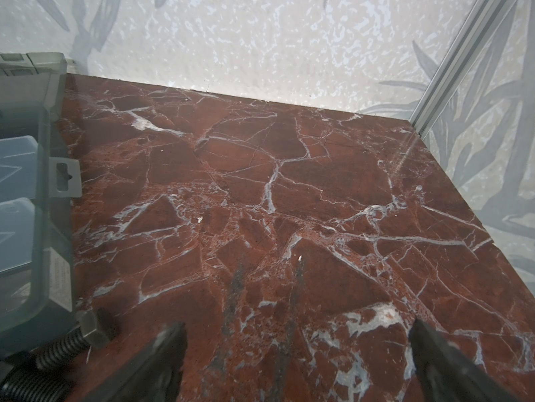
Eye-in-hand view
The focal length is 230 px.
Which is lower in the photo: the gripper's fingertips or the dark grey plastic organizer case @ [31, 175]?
The gripper's fingertips.

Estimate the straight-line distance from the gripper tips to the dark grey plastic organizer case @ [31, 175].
20.9 centimeters.

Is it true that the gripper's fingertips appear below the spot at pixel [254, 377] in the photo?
No.

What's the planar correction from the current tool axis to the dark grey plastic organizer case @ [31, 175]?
18.6 centimeters left, then 3.2 centimeters up.

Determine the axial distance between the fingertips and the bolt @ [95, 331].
2.8 centimeters.

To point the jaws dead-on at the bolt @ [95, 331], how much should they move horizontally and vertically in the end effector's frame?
11.9 centimeters left, then 3.8 centimeters down.

